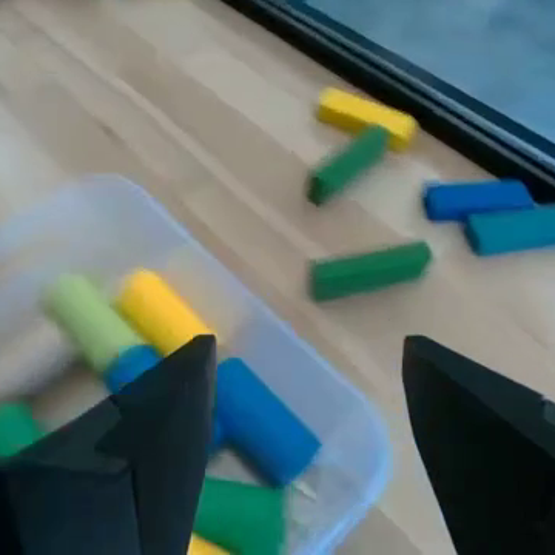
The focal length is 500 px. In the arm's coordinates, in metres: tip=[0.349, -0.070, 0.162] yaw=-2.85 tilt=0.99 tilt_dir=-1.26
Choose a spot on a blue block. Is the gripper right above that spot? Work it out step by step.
Blue block: at (264, 427)
Where the gripper would land: (302, 516)
Offset right in the picture ≈ -0.017 m
Offset up in the picture ≈ 0.034 m
Picture right, in the arm's axes = (cos(yaw), sin(yaw)) = (cos(-2.85), sin(-2.85)) = (-0.958, -0.287)
Picture up, in the arm's axes = (-sin(yaw), cos(yaw)) = (0.287, -0.958)
Move = offset right × picture right + offset up × picture up = -0.017 × (-0.958, -0.287) + 0.034 × (0.287, -0.958) = (0.026, -0.028) m
Target = tip + move = (0.349, -0.070) + (0.026, -0.028) = (0.375, -0.098) m
Length of the move = √(0.026² + (-0.028)²) = 0.038 m
Lined up (within 0.02 m)? 0.038 ≥ 0.02, so no
